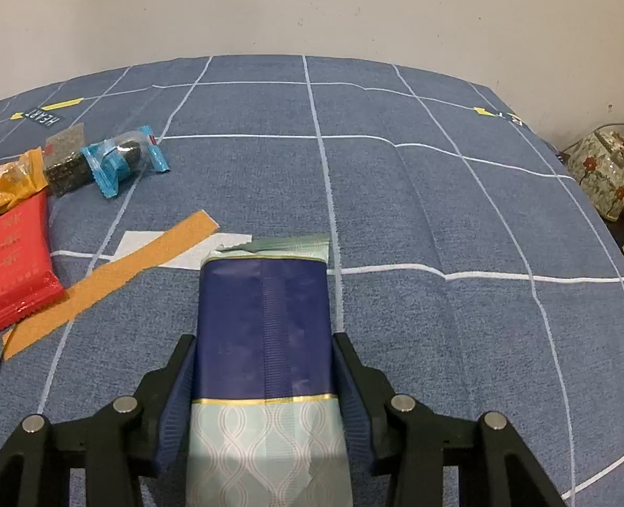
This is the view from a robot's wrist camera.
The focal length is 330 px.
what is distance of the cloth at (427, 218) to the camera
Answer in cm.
Around 18.8 cm

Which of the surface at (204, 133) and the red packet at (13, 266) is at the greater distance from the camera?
The surface at (204, 133)

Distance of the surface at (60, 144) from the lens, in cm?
Around 17.6 cm

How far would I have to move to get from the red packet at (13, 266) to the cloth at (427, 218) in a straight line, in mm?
Around 241 mm

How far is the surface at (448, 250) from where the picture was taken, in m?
Around 0.173 m

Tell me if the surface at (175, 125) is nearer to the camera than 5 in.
Nope

